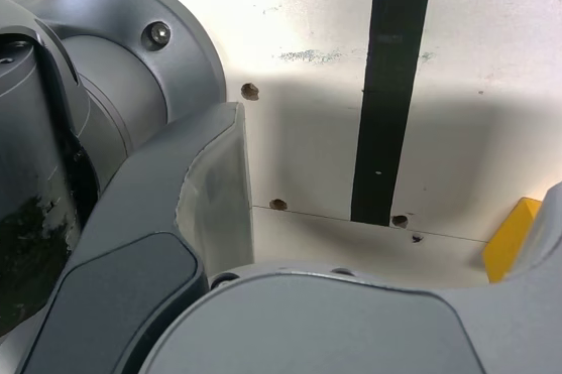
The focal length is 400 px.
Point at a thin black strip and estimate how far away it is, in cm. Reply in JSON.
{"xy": [396, 61], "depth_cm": 16.2}
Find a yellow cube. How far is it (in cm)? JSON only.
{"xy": [511, 238], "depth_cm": 17.9}
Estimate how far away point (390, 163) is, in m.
0.188
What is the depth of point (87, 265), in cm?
7.1
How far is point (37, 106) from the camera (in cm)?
10.7
